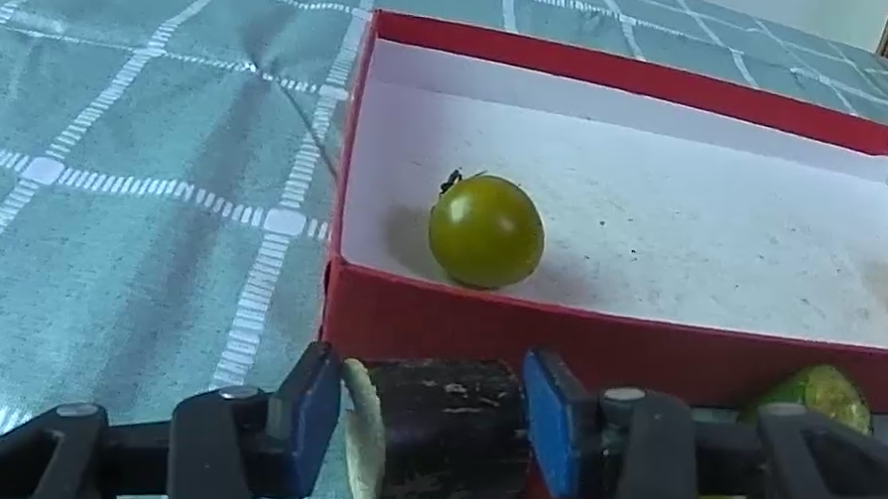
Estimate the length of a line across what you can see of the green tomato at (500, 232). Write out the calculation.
True size: about 3.5 cm
Edge pixels: (428, 227), (543, 235)
Size in the image = sqrt((543 - 428)^2 + (235 - 227)^2) = 115 px
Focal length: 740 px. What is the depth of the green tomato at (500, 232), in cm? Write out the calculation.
Depth = focal length * true size / size in the image = 740 * 3.5 / 115 = 22.5 cm
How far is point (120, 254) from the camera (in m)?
0.207
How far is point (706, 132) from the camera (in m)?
0.361
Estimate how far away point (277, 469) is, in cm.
9.6
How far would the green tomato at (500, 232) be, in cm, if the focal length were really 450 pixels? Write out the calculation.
Depth = focal length * true size / size in the image = 450 * 3.5 / 115 = 13.7 cm
